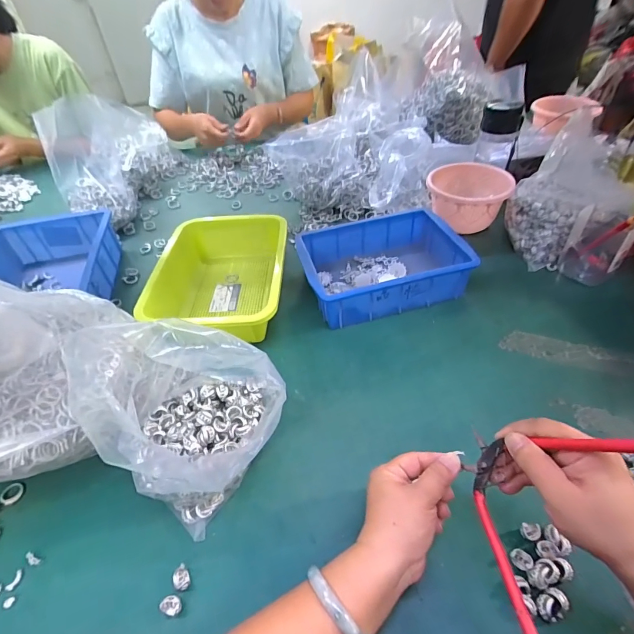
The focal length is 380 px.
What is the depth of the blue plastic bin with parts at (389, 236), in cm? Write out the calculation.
Edges: (308, 284), (470, 246)
Actual size ~ 26.9 cm
Size in the image = sqrt((470 - 308)**2 + (284 - 246)**2) = 166 px
Depth = focal length * actual size / size in the image = 380 * 26.9 / 166 = 61.6 cm
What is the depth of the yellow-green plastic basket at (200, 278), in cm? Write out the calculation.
Edges: (133, 308), (278, 307)
Actual size ~ 23.4 cm
Size in the image = sqrt((278 - 133)**2 + (308 - 307)**2) = 145 px
Depth = focal length * actual size / size in the image = 380 * 23.4 / 145 = 61.3 cm
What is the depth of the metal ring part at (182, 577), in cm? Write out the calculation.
Edges: (181, 562), (181, 592)
Actual size ~ 2.7 cm
Size in the image = 592 - 562 = 30 px
Depth = focal length * actual size / size in the image = 380 * 2.7 / 30 = 34.2 cm
